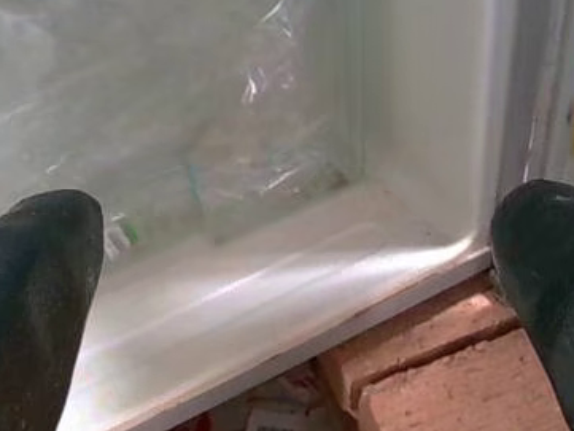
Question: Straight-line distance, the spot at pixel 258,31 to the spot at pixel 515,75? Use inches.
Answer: I'd say 5.4 in.

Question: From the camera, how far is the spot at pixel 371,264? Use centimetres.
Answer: It's roughly 38.6 cm from the lens.

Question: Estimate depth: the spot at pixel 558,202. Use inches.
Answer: I'd say 3.6 in.

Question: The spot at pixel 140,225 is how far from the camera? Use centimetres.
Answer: The camera is 39.6 cm from the spot at pixel 140,225.

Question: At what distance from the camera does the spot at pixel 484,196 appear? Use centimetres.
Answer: It's about 35.6 cm away.

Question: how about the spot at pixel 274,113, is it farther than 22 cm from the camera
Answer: Yes

